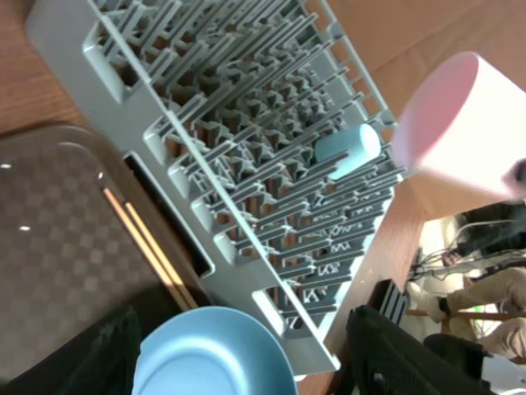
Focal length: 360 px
whats the distance to the brown serving tray near (45, 267) from the gripper fingers
Round it. Answer: 26 centimeters
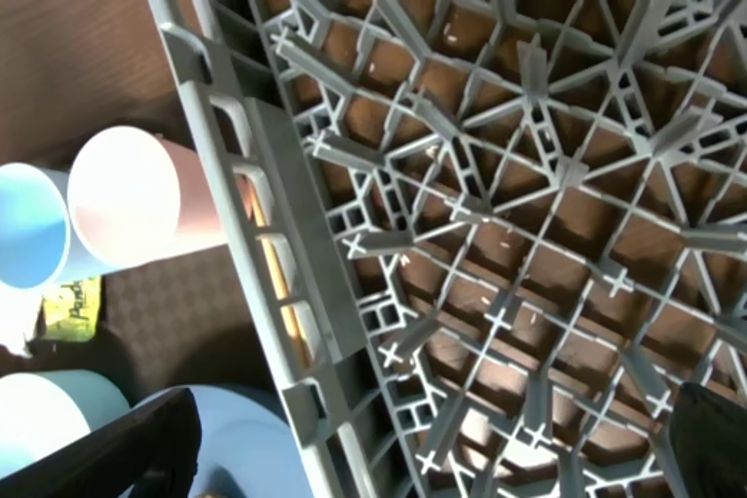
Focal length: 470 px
whats the distance to the light blue cup near (36, 255) from the gripper fingers
Round it. Answer: 33 centimeters
